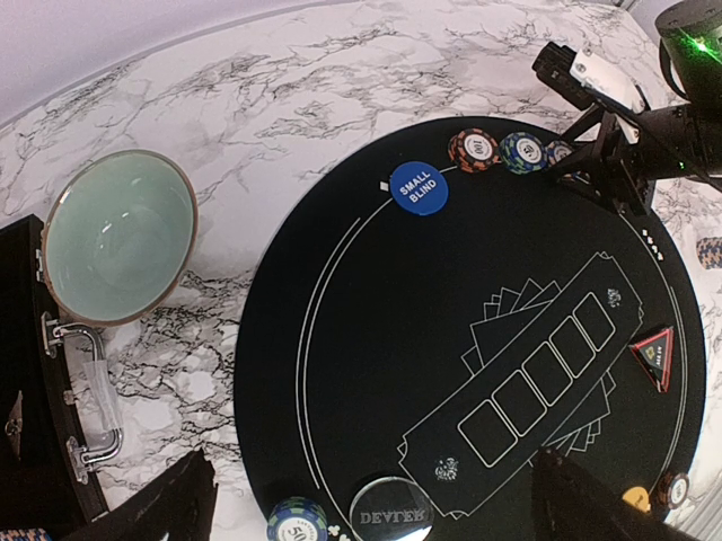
**Question:** From the viewpoint of someone standing in front of the camera but facing toward the lens, on which side, left or right, does the chip near (472, 147) sit relative to the red triangle marker near (652, 352)?
**Answer:** right

**Question:** Is it untrue that the red triangle marker near (652, 352) is not left of the chip near (472, 147)?
**Answer:** no

**Question:** Scanning the photo from top to bottom, which of the red triangle marker near (652, 352) or the chip near (472, 147) would you reach last?
**Answer:** the red triangle marker

